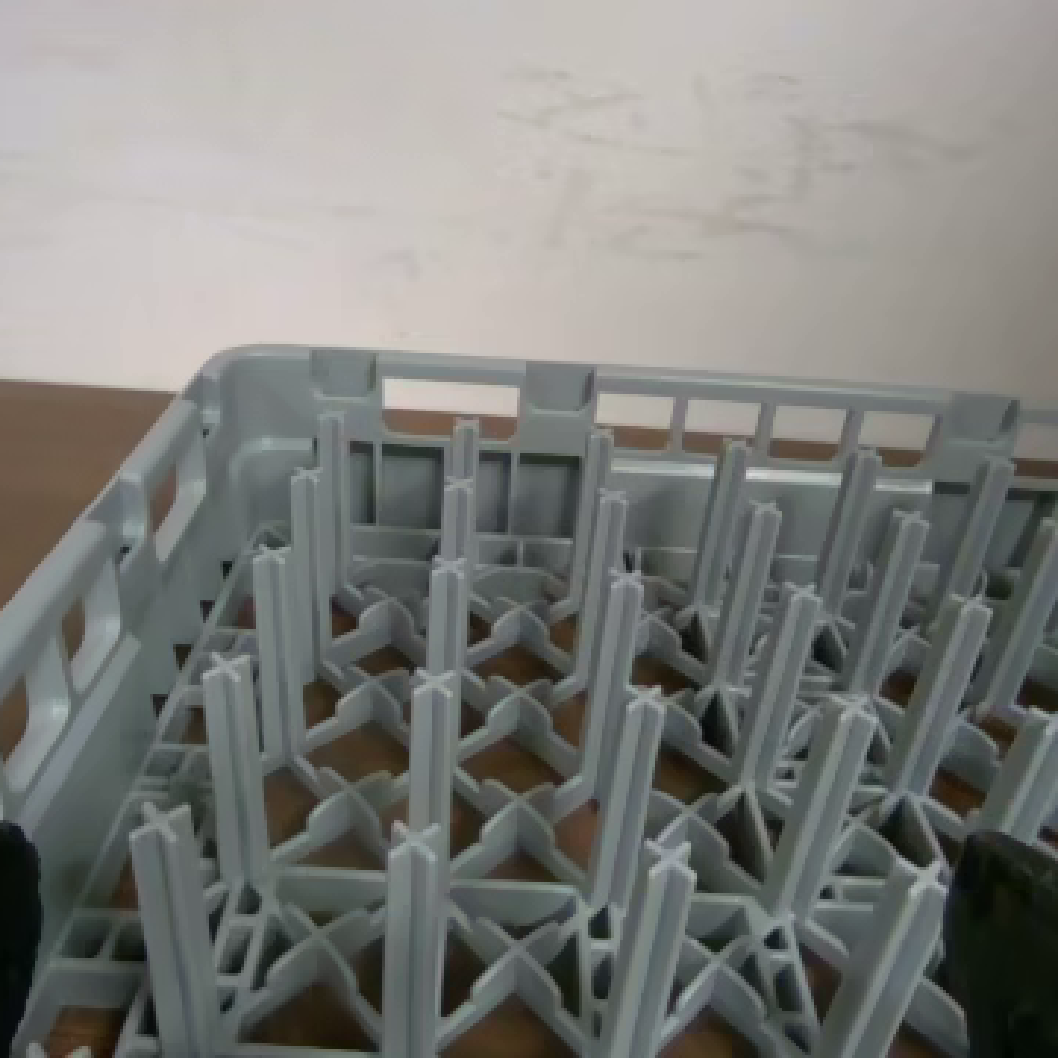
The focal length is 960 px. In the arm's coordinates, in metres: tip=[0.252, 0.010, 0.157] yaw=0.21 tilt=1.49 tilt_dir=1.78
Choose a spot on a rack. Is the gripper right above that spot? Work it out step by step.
Rack: at (733, 739)
Spot straight below the gripper: below the image
Gap right in the image ≈ 0.095 m
Gap up in the image ≈ 0.197 m
Image right, in the arm's axes = (cos(yaw), sin(yaw)) = (cos(0.21), sin(0.21)) = (0.978, 0.208)
Image up, in the arm's axes = (-sin(yaw), cos(yaw)) = (-0.208, 0.978)
Move = gap right × image right + gap up × image up = 0.095 × (0.978, 0.208) + 0.197 × (-0.208, 0.978) = (0.052, 0.212) m
Target = tip + move = (0.252, 0.010) + (0.052, 0.212) = (0.304, 0.222) m
Length of the move = √(0.052² + 0.212²) = 0.218 m
Lined up (within 0.02 m)? 0.218 ≥ 0.02, so no
